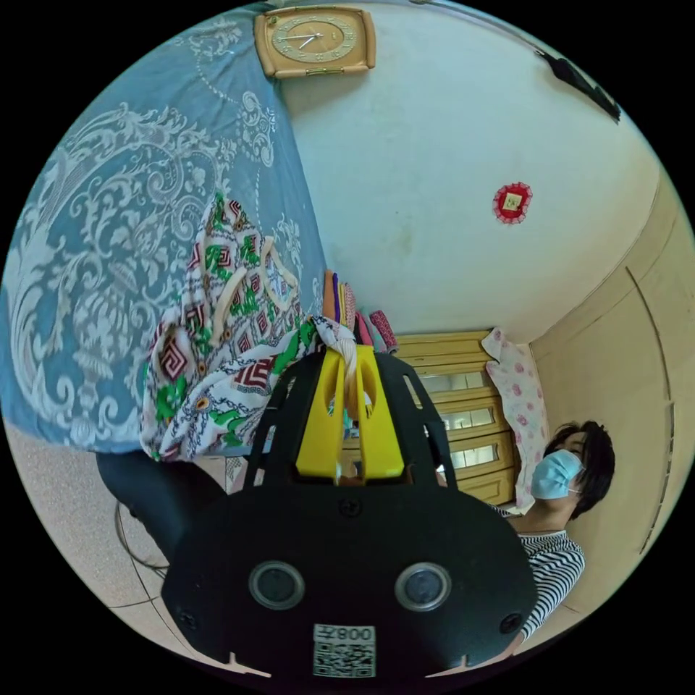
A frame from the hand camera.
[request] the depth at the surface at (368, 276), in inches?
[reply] The distance between the lens and the surface at (368, 276) is 63.9 in.
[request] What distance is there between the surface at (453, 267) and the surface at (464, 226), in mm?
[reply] The distance of the surface at (453, 267) from the surface at (464, 226) is about 413 mm.
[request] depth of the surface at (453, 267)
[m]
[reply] From where the picture was taken, the surface at (453, 267) is about 1.480 m away.
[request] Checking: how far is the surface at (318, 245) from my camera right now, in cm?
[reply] Looking through the camera, the surface at (318, 245) is about 116.3 cm away.
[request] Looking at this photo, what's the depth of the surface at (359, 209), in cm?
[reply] From the lens, the surface at (359, 209) is about 105.1 cm away.
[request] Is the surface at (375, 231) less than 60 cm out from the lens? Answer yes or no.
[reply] no
